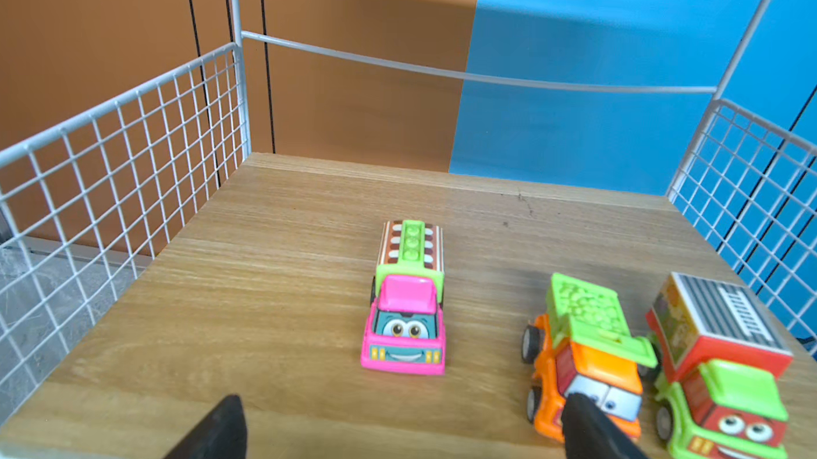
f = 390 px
The TCP must translate sideways to align with the truck at pixel x=582, y=349, by 5.6 centimeters right.
The TCP must translate sideways to align with the green roof at pixel x=741, y=385, by 10.0 centimeters right.
In the pointing direction, the distance still to close between the jaws and the truck at pixel x=582, y=349 is 2.4 centimeters.
Along the gripper's pointing direction, the green roof at pixel x=741, y=385 lies ahead of the fingertips by 1.6 centimeters.
